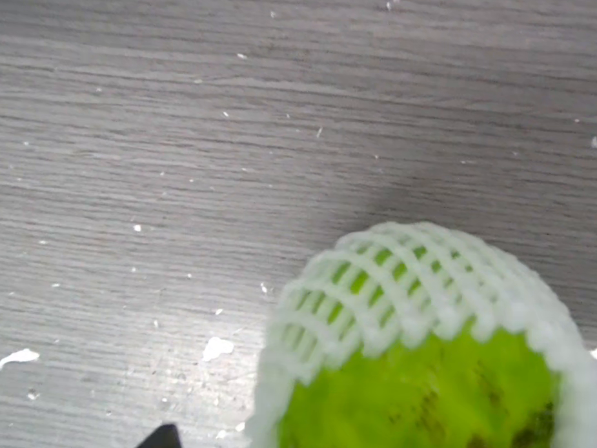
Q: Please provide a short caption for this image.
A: Green produce in protective foam netting
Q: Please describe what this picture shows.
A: A green, fruit-like object with dark speckles sits in a white foam net on a grey wood-grain surface marked with small white flecks, with a small dark shape at the bottom edge.
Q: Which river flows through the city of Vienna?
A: The Danube flows through Vienna.
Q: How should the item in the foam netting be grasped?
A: It should be held gently around its sides with light, even pressure to avoid bruising it.
Q: Is the gap between the camera and the spot at (281, 292) smaller than 20 cm?
A: yep
